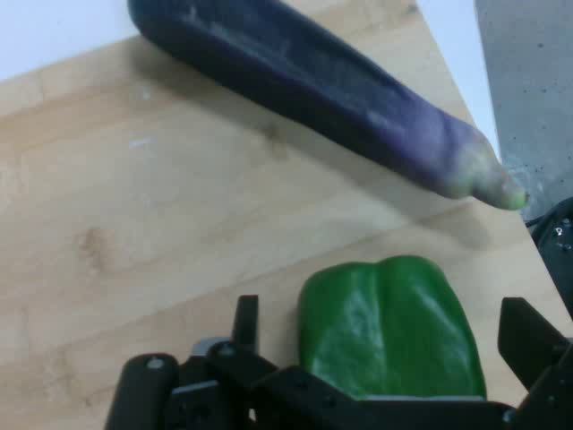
The photo places pixel (424, 305) at a depth of 183 mm.
In this image, the depth of pixel (108, 336) is roughly 238 mm.
The camera is separated from the eggplant seen at (313, 90) by 230 mm.
The camera depth at the green pepper seen at (387, 327) is 181 mm.
Looking through the camera, pixel (252, 61) is about 235 mm away.
The camera sees pixel (93, 41) at a depth of 277 mm.
